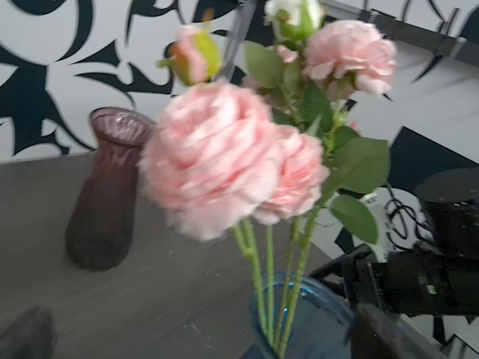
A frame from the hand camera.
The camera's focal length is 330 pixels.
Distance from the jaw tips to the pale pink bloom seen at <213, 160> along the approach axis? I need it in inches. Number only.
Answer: 2.3
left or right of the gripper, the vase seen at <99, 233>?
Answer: left
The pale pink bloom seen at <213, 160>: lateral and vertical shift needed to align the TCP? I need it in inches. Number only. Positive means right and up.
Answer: [0.3, 0.7]
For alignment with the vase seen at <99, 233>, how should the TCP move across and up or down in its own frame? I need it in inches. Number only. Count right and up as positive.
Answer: [-5.4, -9.2]
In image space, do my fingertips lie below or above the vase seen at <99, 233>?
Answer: below
